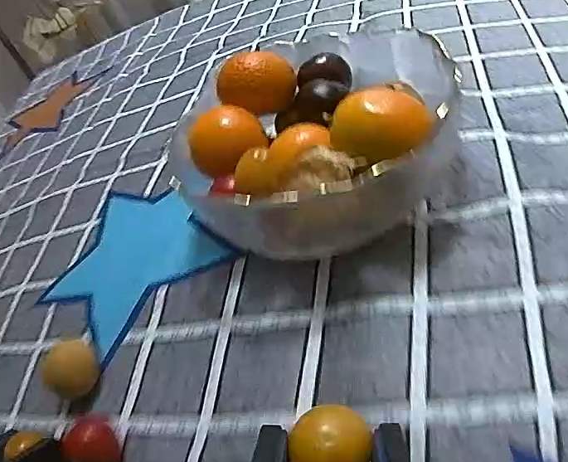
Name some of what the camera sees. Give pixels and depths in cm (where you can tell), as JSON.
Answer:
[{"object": "red fruit", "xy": [91, 442], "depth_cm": 16.5}, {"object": "yellow-orange fruit", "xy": [329, 446], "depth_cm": 10.5}, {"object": "glass bowl", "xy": [319, 225]}]

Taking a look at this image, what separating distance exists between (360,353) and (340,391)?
0.015 m

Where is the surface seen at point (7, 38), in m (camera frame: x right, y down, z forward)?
(-1.136, -0.829, 1.777)

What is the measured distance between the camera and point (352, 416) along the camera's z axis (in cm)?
11.1

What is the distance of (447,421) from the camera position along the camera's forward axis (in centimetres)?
14.0

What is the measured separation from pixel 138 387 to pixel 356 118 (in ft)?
0.442

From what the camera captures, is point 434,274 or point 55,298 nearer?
point 434,274

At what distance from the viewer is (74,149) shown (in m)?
0.390

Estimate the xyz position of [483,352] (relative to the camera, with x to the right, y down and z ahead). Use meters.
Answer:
(0.064, 0.038, 0.151)

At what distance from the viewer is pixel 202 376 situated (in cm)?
18.8

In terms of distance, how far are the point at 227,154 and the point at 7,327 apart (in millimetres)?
172

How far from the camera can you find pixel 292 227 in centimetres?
17.8

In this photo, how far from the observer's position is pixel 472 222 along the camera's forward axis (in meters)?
0.189

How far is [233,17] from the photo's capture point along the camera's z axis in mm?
459

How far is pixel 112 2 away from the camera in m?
1.588

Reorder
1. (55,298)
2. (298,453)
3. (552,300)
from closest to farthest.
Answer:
1. (298,453)
2. (552,300)
3. (55,298)

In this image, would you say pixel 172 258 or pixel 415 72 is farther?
pixel 172 258

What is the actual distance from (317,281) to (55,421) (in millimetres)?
133
